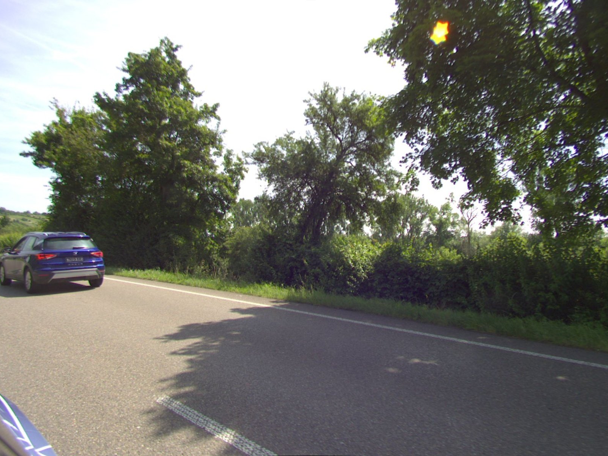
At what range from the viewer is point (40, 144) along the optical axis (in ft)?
70.4

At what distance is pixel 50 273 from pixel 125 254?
1609 mm

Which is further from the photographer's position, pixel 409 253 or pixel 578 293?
pixel 409 253

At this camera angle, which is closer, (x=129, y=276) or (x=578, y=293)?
(x=578, y=293)

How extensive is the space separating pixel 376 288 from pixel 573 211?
223 inches

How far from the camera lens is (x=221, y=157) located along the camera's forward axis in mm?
18986

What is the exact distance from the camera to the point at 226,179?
16.8 m

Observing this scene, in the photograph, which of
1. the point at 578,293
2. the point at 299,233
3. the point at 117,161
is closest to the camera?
the point at 578,293

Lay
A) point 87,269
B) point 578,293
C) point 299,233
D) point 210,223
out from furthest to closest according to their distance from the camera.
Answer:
point 210,223
point 299,233
point 87,269
point 578,293

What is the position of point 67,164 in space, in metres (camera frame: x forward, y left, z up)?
(21.51, 13.19, 3.45)

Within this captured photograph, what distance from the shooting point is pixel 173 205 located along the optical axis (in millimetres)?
17231

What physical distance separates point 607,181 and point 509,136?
4332mm

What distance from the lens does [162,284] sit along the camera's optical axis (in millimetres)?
11700

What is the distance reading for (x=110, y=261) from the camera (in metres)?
8.95

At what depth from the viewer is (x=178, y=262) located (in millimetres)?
16352

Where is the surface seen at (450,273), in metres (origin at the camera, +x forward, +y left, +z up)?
(8.90, -3.49, -1.05)

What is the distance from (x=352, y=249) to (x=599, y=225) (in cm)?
559

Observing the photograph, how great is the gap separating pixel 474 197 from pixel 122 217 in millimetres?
16293

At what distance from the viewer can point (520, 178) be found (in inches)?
454

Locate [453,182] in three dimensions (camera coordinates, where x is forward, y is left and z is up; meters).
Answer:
(10.32, -4.12, 1.22)

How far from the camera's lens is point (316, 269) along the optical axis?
1148cm

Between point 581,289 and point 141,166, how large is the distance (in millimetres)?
17286

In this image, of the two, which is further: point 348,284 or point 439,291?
point 348,284
